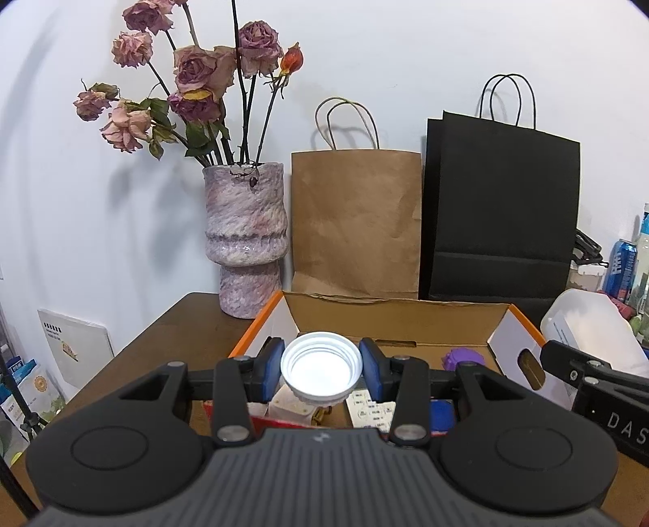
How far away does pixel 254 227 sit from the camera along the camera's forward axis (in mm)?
413

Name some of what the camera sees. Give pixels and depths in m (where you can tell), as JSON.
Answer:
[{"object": "brown paper bag", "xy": [357, 221], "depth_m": 0.449}, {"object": "black paper bag", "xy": [503, 207], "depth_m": 0.371}, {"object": "open box", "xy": [396, 320], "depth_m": 0.398}, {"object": "white ribbed screw lid", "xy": [321, 368], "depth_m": 0.133}, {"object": "purple cap", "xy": [463, 359]}]

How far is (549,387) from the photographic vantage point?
0.228 meters

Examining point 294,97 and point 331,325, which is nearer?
point 331,325

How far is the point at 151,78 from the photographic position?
45.9 centimetres

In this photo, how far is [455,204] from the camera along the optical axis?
381 millimetres

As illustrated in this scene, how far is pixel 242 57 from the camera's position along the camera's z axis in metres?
0.280

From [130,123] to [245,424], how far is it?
39.4cm

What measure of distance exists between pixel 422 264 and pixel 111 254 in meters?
0.684

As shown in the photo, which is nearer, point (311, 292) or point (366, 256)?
point (366, 256)

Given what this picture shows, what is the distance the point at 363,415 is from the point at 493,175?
35.2 centimetres

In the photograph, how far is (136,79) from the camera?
46.1 cm

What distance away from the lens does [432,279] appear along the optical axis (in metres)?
0.413

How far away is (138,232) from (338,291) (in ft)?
1.502

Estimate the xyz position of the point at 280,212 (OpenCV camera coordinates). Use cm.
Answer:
(-6.3, -8.7, 44.7)

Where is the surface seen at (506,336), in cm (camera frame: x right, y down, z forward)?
(24.7, 8.9, 34.8)

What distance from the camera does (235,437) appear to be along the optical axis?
0.057 metres

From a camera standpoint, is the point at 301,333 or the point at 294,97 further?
the point at 294,97
